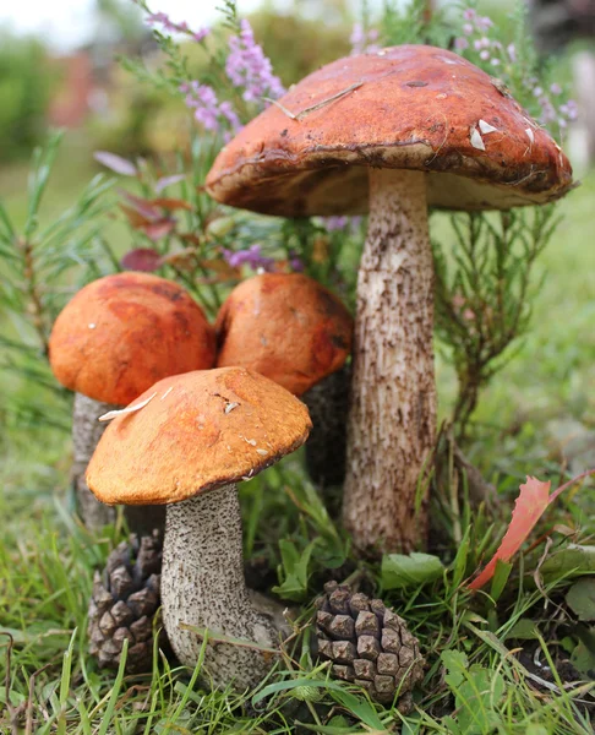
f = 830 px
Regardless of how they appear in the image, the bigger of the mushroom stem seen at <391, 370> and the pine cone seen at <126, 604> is the mushroom stem.
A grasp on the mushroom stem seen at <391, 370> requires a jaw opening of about 3.1 cm.
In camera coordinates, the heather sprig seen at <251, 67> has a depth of 34.5 cm.
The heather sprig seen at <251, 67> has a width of 1.9 cm.
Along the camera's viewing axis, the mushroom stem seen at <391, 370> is 32.7 cm out.
